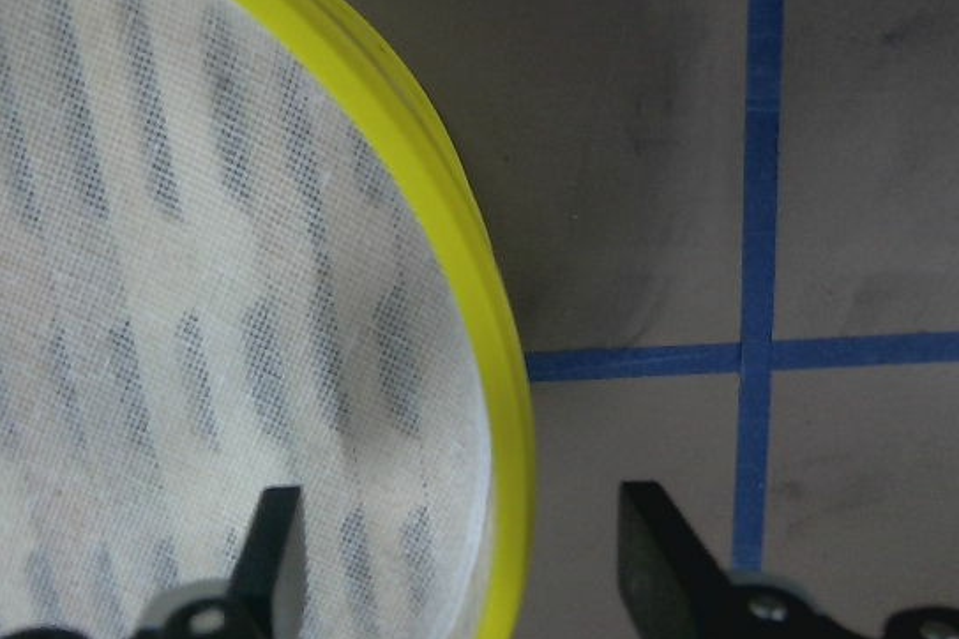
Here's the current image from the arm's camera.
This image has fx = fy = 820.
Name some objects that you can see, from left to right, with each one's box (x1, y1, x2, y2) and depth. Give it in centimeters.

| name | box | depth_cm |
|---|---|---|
| blue tape | [526, 344, 740, 381] | 25.4 |
| blue tape | [774, 332, 959, 371] | 25.3 |

